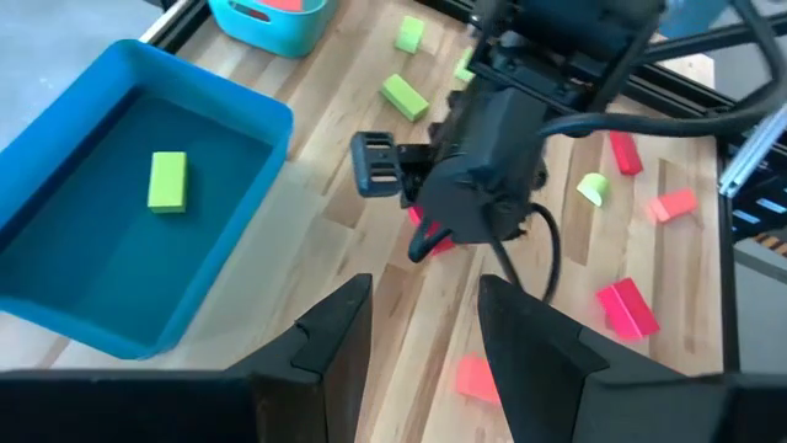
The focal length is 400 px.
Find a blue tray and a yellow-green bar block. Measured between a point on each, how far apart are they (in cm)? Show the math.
Blue tray: at (111, 265), depth ≈ 35.8 cm
Yellow-green bar block: at (411, 31), depth ≈ 52.3 cm
Difference in the image plane ≈ 40.4 cm
Depth difference = 52.3 - 35.8 = 16.5 cm
Straight-line distance = √(difference in the image plane² + depth difference²) = √(40.4² + 16.5²) = 43.6 cm
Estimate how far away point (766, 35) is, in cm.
18.6
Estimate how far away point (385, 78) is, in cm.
51.7
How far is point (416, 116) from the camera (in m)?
0.491
